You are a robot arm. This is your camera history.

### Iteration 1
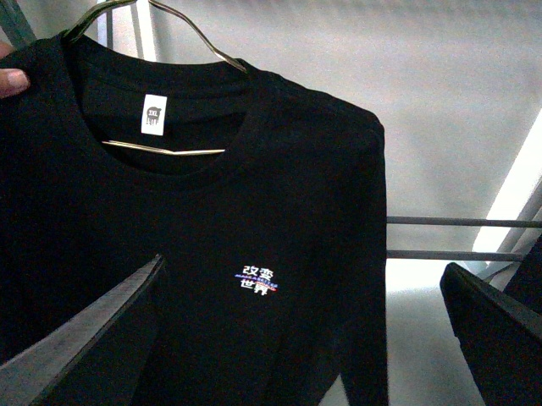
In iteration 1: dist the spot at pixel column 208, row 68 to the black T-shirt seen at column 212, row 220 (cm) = 12.6

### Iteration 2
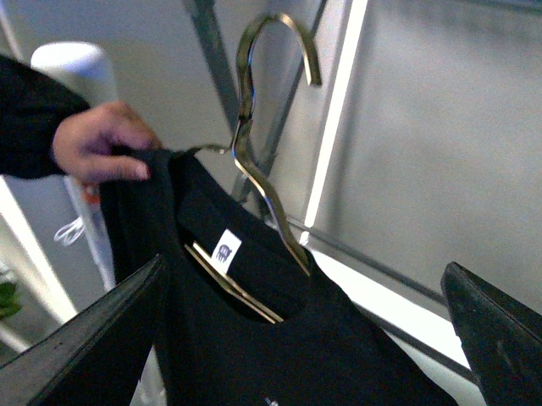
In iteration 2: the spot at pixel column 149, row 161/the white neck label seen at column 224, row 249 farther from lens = spot at pixel column 149, row 161
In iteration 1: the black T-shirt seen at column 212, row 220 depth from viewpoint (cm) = 29.2
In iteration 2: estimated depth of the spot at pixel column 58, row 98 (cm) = 35.5
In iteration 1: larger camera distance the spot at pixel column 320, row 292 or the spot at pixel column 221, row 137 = spot at pixel column 320, row 292
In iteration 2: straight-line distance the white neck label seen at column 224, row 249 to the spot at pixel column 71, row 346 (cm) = 20.6
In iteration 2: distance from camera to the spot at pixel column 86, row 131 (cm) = 33.5
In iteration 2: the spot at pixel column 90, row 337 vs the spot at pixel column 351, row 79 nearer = spot at pixel column 90, row 337
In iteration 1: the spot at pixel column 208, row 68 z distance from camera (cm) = 27.3
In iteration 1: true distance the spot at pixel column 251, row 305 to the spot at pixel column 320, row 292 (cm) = 7.0
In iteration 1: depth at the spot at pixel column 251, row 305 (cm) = 33.5
